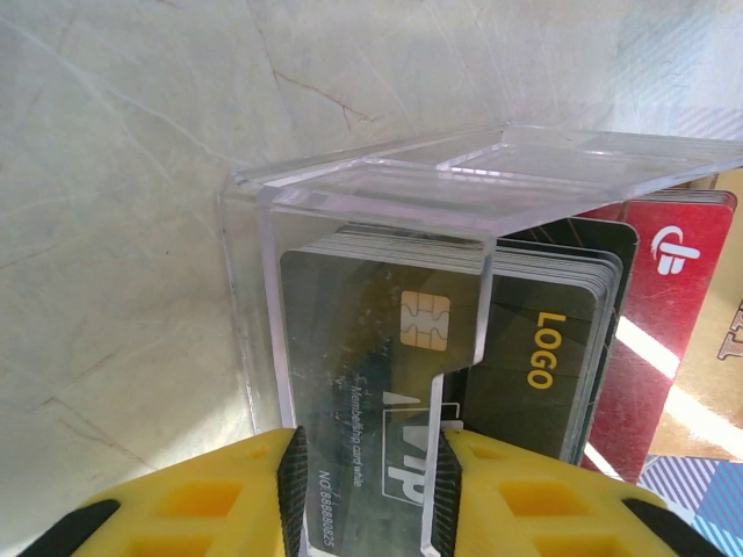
The approach depth from the fingertips to the red card at <673, 302> is about 15 millimeters.
For the TCP to aim directly at the red card at <673, 302>, the required in-plane correction is 64 millimeters to the right and 26 millimeters up.
